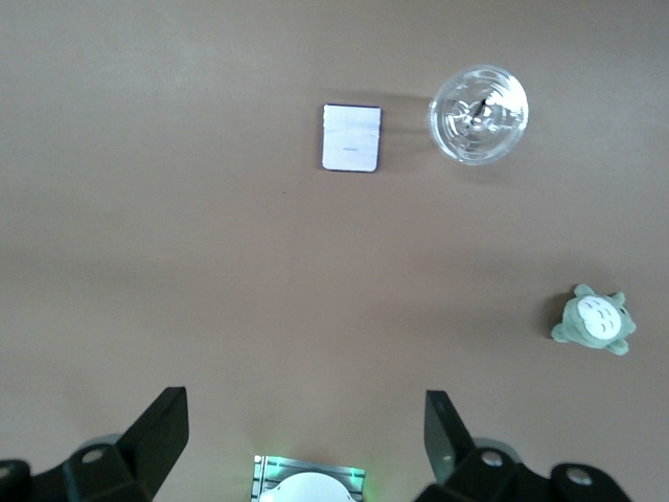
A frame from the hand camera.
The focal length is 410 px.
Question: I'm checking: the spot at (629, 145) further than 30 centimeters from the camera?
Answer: yep

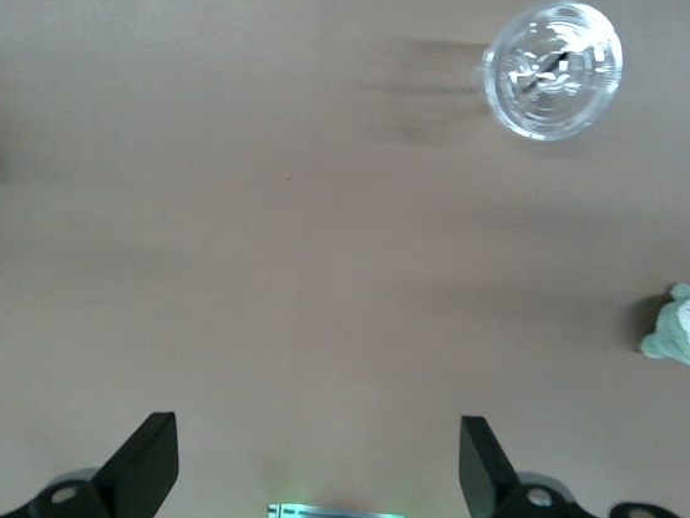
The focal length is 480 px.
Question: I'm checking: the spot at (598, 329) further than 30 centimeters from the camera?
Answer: yep

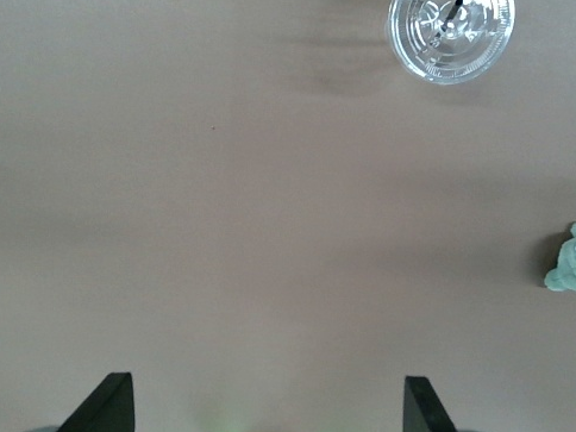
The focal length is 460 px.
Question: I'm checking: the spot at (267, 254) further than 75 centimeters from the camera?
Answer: nope

